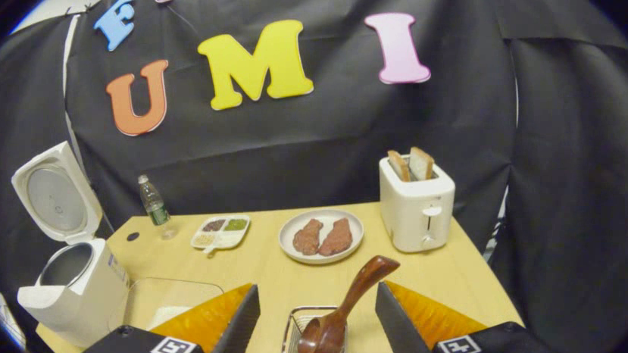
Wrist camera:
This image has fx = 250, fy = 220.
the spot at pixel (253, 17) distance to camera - 64.4cm
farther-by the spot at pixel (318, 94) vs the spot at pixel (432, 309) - 64.1cm
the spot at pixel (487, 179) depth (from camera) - 79.2cm
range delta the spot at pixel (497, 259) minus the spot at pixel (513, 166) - 14.1cm
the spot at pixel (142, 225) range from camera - 74.4cm
